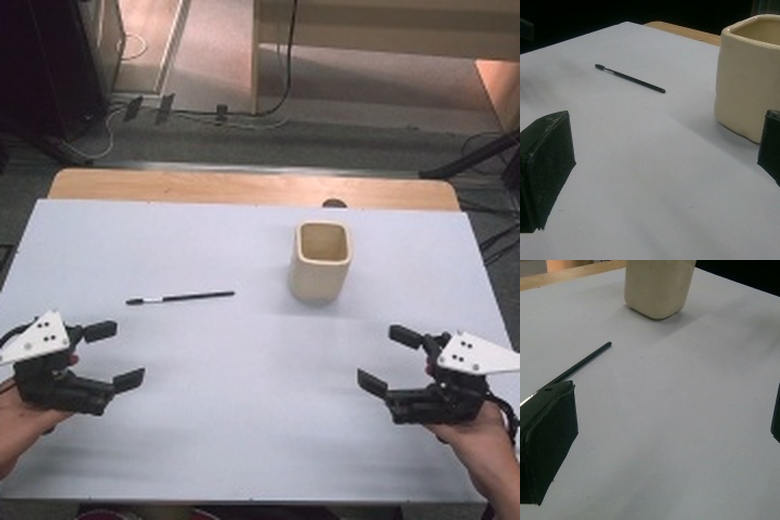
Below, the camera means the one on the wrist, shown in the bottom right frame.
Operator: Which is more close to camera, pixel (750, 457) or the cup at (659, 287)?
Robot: pixel (750, 457)
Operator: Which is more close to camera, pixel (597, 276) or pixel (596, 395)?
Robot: pixel (596, 395)
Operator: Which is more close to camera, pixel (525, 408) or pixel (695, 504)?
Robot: pixel (525, 408)
